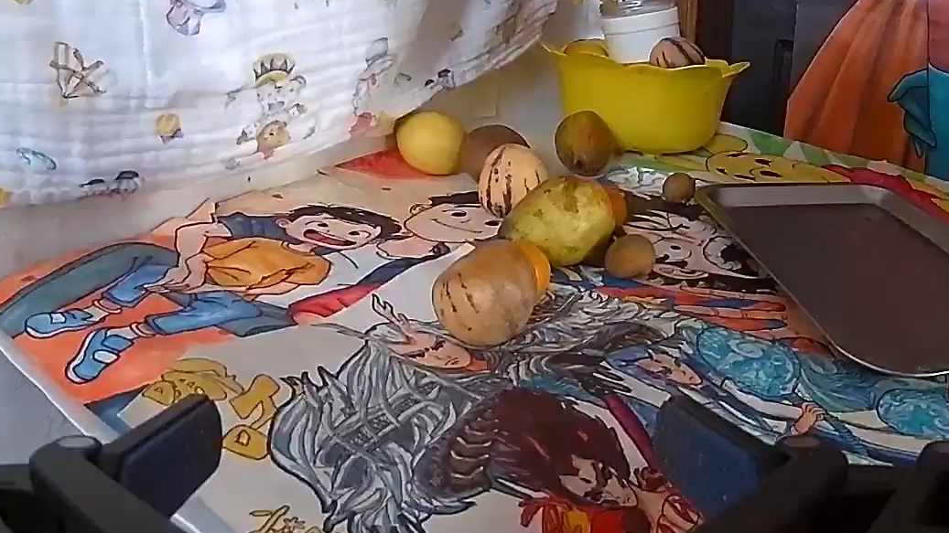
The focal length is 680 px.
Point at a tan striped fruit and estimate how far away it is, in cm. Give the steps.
Position in the image: (511, 174)
Endpoints: (479, 199), (533, 152)
Size in the image = √((533 − 479)² + (199 − 152)²) = 72 px
Actual size ≈ 4.9 cm
Depth = focal length × actual size / size in the image = 680 × 4.9 / 72 = 46.3 cm
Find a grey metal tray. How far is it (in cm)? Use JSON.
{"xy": [901, 293], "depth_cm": 35.1}
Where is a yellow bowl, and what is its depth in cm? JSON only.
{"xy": [652, 107], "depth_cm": 60.8}
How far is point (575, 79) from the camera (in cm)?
64.8
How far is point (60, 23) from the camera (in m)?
0.289
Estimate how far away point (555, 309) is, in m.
0.340
